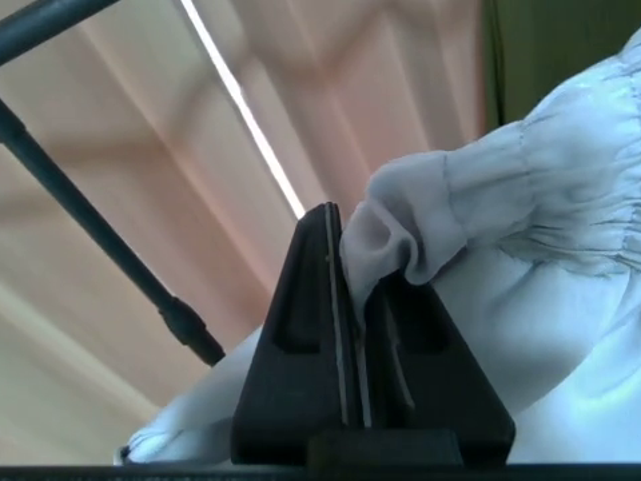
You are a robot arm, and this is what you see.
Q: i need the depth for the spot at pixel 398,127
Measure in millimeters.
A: About 572 millimeters
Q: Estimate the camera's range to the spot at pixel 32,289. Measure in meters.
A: About 0.583 meters
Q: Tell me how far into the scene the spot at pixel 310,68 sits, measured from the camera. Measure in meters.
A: About 0.527 meters
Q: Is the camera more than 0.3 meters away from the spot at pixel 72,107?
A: Yes
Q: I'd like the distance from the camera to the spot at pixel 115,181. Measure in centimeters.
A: About 51.7 centimeters
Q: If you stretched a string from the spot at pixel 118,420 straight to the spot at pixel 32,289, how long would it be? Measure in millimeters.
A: About 333 millimeters
